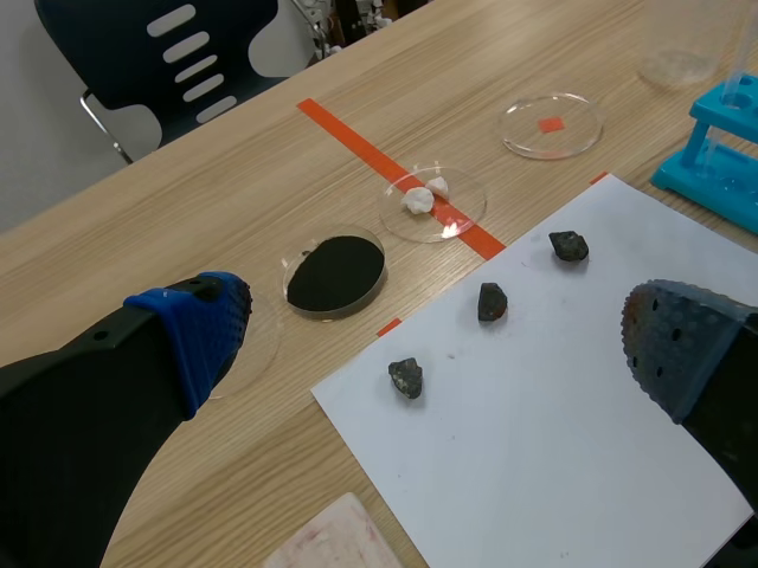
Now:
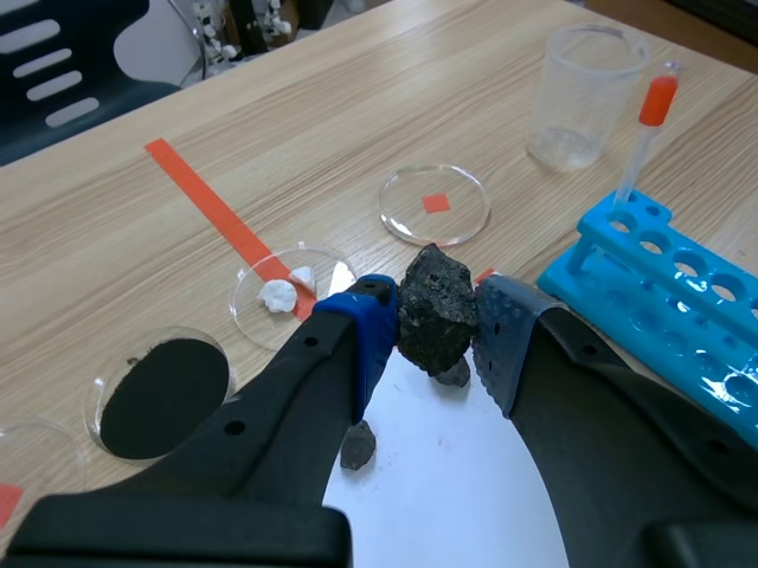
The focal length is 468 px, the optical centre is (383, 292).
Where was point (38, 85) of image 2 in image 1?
[191, 88]
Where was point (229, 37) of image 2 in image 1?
[335, 39]
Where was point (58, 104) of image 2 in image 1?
[205, 104]
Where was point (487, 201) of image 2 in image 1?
[600, 119]
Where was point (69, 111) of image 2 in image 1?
[213, 109]
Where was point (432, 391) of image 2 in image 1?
[555, 266]
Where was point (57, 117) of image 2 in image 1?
[205, 115]
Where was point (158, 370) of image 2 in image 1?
[326, 258]
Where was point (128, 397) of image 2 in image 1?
[306, 276]
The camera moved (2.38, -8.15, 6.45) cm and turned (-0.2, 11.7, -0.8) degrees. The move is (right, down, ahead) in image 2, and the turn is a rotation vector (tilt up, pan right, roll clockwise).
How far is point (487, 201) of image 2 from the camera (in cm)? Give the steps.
Match in image 1: (600, 119)
Lens distortion: small
Corrected for the turn = (600, 119) rotated by (0.2, -11.7, 0.8) degrees = (495, 131)
Disparity in y = 131 − 201 = -70 px
Pixels from centre = 131 − 292 = -161 px
Depth = (focal length × move down − pixels from centre × move ahead) / disparity = (468 × (-8.15) − (-161) × 6.45) / (-70) = (-3814.2 − (-1038.45)) / (-70) = -2775.75 / (-70) = 39.7 cm
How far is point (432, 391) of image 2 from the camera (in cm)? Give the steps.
Match in image 1: (555, 266)
Lens distortion: small
Corrected for the turn = (555, 266) rotated by (0.2, -11.7, 0.8) degrees = (453, 267)
Disparity in y = 267 − 391 = -124 px
Pixels from centre = 267 − 292 = -25 px
Depth = (focal length × move down − pixels from centre × move ahead) / disparity = (468 × (-8.15) − (-25) × 6.45) / (-124) = (-3814.2 − (-161.25)) / (-124) = -3652.95 / (-124) = 29.5 cm
